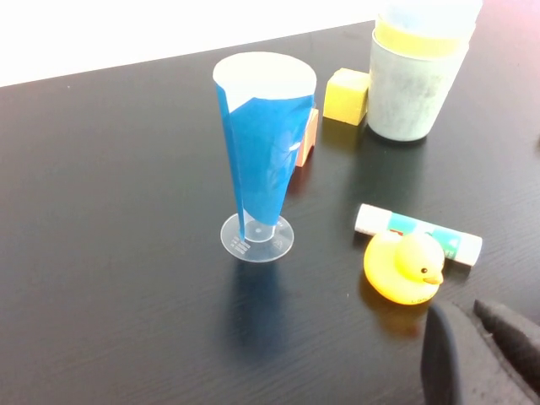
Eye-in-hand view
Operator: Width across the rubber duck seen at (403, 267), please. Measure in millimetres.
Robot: A grasp on the rubber duck seen at (403, 267) requires a jaw opening of about 49 millimetres.
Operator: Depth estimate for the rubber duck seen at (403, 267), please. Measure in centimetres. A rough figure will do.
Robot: The depth of the rubber duck seen at (403, 267) is 32 centimetres.
